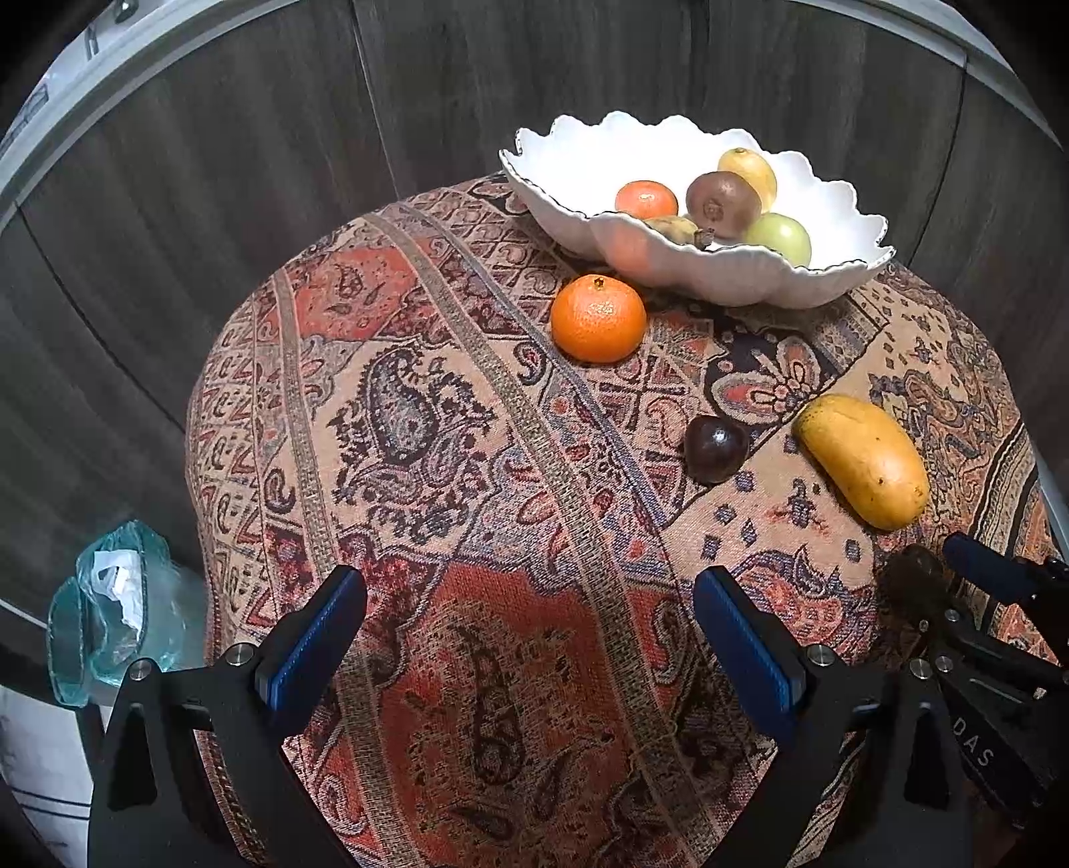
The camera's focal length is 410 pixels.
the mandarin @ (598, 319) depth (from camera) - 180 mm
the mandarin @ (598, 319) measured width - 48 mm
nearest pick (the bowl @ (749, 281), the mango @ (864, 459)) - the mango
